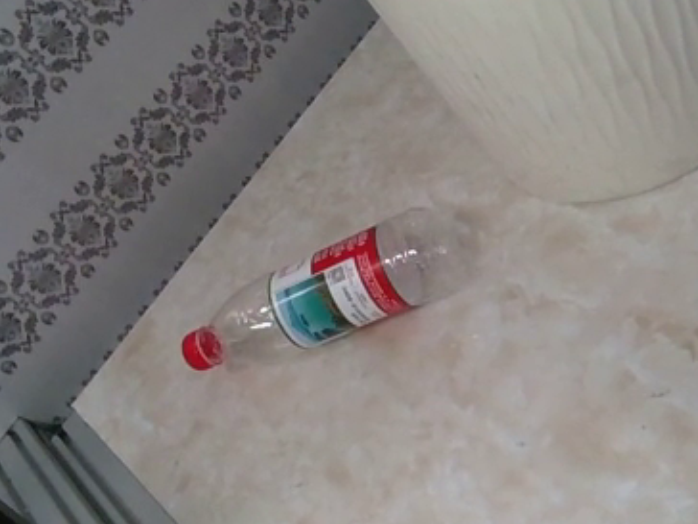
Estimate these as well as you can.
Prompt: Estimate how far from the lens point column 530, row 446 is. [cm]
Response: 42 centimeters

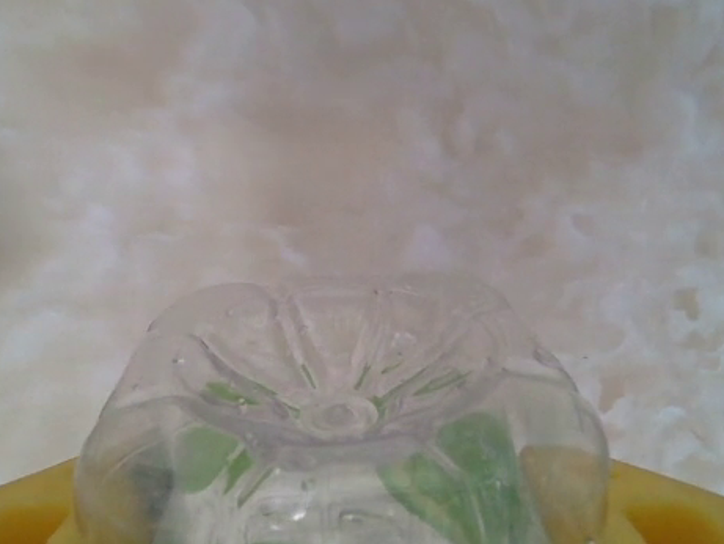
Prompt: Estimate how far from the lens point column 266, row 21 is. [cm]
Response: 21 centimeters

